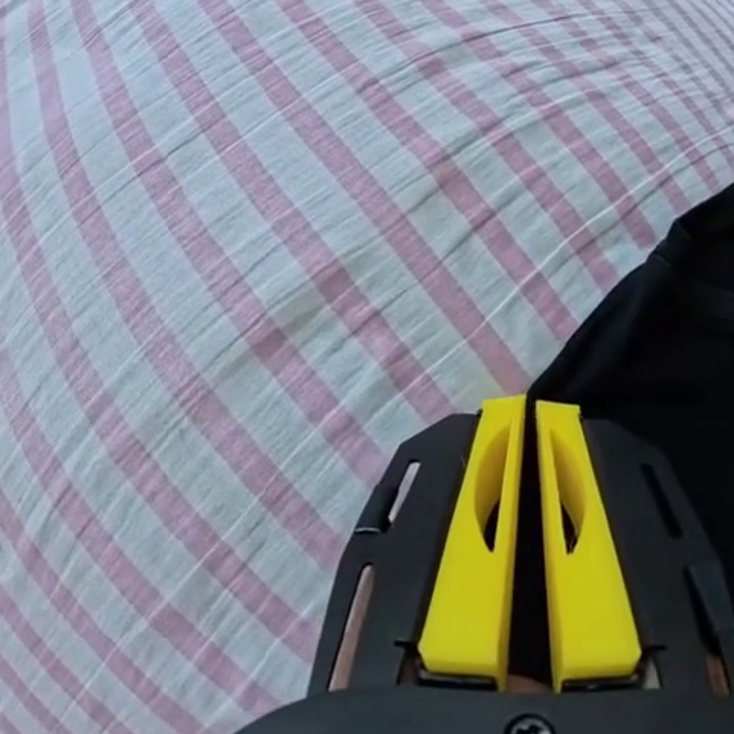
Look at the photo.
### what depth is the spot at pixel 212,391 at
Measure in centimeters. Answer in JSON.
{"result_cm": 15.6}

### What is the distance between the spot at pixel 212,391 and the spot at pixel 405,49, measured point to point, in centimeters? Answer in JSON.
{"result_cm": 17.8}

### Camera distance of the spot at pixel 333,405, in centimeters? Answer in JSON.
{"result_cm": 15.8}

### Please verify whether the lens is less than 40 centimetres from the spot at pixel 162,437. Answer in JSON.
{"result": true}

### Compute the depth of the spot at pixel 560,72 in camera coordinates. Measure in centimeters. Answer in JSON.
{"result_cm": 18.2}

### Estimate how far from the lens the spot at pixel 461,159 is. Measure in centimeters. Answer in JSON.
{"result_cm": 17.4}

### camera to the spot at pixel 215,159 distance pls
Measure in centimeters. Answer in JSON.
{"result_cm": 17.3}

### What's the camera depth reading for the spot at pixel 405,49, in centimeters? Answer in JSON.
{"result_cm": 18.4}

